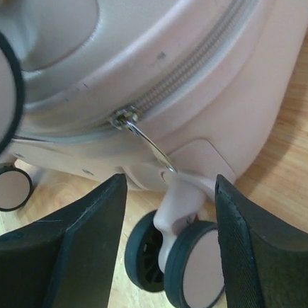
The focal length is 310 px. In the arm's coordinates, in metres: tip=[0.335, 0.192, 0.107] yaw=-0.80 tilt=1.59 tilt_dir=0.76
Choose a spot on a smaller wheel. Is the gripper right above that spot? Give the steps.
Smaller wheel: pixel (4, 187)
Spot straight below the gripper: (236, 248)
Offset right in the picture ≈ -0.273 m
Offset up in the picture ≈ 0.117 m
Picture right, in the arm's axes = (cos(yaw), sin(yaw)) = (cos(-0.80), sin(-0.80)) = (0.697, -0.717)
Picture up, in the arm's axes = (-sin(yaw), cos(yaw)) = (0.717, 0.697)
Move = offset right × picture right + offset up × picture up = -0.273 × (0.697, -0.717) + 0.117 × (0.717, 0.697) = (-0.106, 0.277) m
New position = tip + move = (0.335, 0.192) + (-0.106, 0.277) = (0.229, 0.469) m
Length of the move = √((-0.106)² + 0.277²) = 0.297 m
Lined up (within 0.02 m)? 0.297 ≥ 0.02, so no
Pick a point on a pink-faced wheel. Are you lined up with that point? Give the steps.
Pink-faced wheel: pixel (194, 267)
Spot straight below the gripper: (236, 248)
Offset right in the picture ≈ -0.015 m
Offset up in the picture ≈ -0.021 m
Picture right, in the arm's axes = (cos(yaw), sin(yaw)) = (cos(-0.80), sin(-0.80)) = (0.697, -0.717)
Picture up, in the arm's axes = (-sin(yaw), cos(yaw)) = (0.717, 0.697)
Move = offset right × picture right + offset up × picture up = -0.015 × (0.697, -0.717) + (-0.021) × (0.717, 0.697) = (-0.026, -0.004) m
New position = tip + move = (0.335, 0.192) + (-0.026, -0.004) = (0.309, 0.188) m
Length of the move = √((-0.026)² + (-0.004)²) = 0.026 m
Lined up (within 0.02 m)? 0.026 ≥ 0.02, so no
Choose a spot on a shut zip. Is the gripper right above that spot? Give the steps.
Shut zip: pixel (201, 58)
Spot straight below the gripper: (236, 248)
Offset right in the picture ≈ 0.032 m, after correcting for the viewing angle (in raw pixels, the point is left of the landing spot)
Offset up in the picture ≈ 0.051 m
Picture right, in the arm's axes = (cos(yaw), sin(yaw)) = (cos(-0.80), sin(-0.80)) = (0.697, -0.717)
Picture up, in the arm's axes = (-sin(yaw), cos(yaw)) = (0.717, 0.697)
Move = offset right × picture right + offset up × picture up = 0.032 × (0.697, -0.717) + 0.051 × (0.717, 0.697) = (0.059, 0.013) m
New position = tip + move = (0.335, 0.192) + (0.059, 0.013) = (0.394, 0.205) m
Length of the move = √(0.059² + 0.013²) = 0.060 m
Lined up (within 0.02 m)? 0.060 ≥ 0.02, so no
